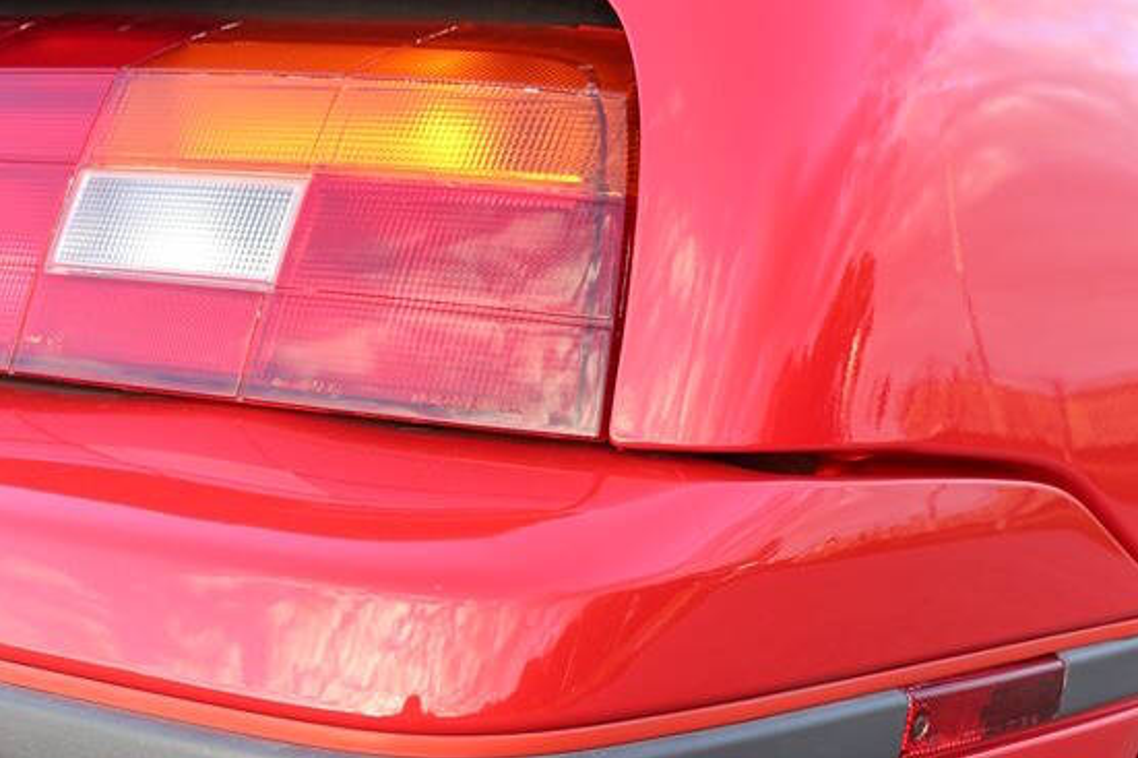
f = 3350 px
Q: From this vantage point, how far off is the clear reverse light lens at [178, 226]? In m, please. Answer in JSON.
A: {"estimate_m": 1.58}
